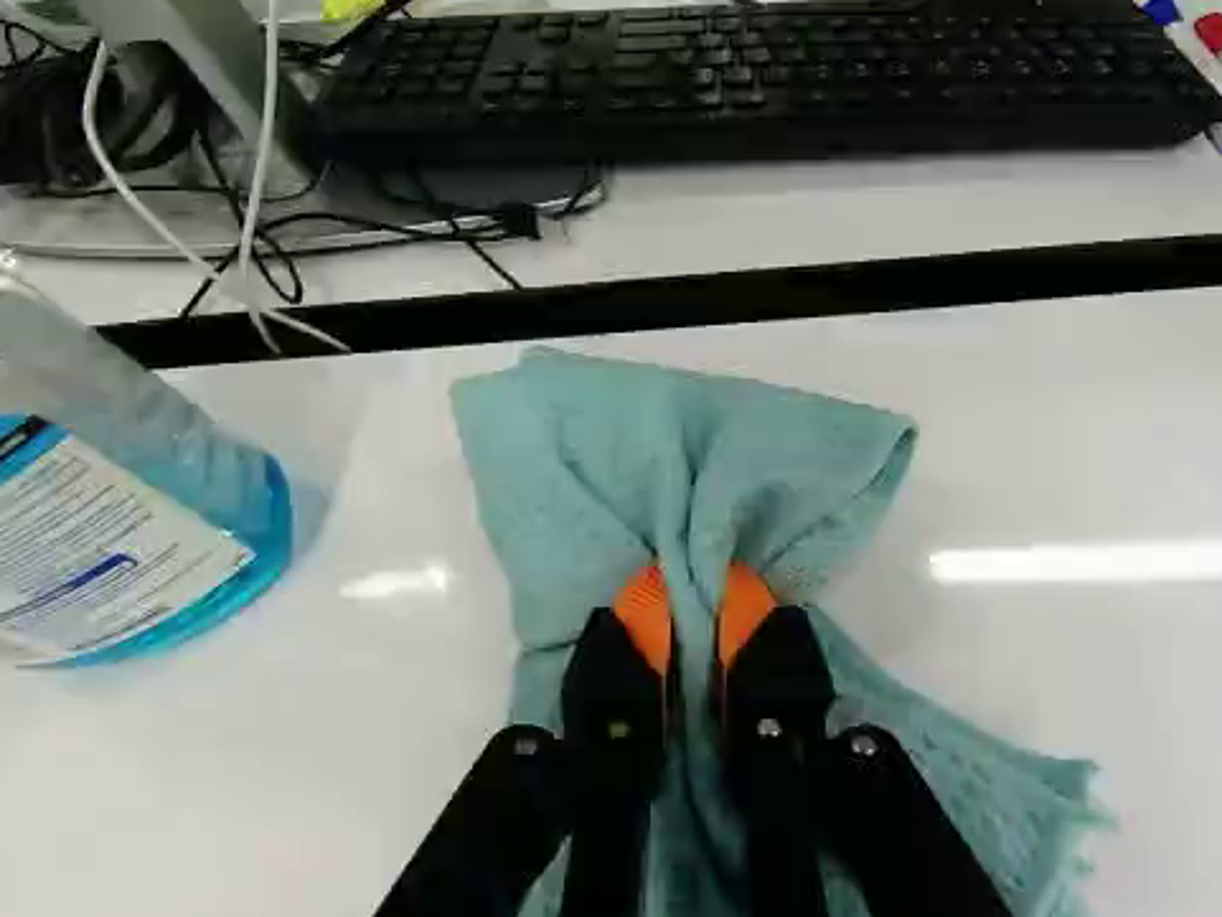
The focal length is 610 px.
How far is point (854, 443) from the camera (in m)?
0.174
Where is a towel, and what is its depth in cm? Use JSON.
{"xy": [588, 445], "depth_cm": 17.8}
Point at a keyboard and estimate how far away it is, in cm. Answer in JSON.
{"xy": [768, 80], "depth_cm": 28.6}
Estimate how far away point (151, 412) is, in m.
0.177
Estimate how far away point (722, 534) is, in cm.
15.6
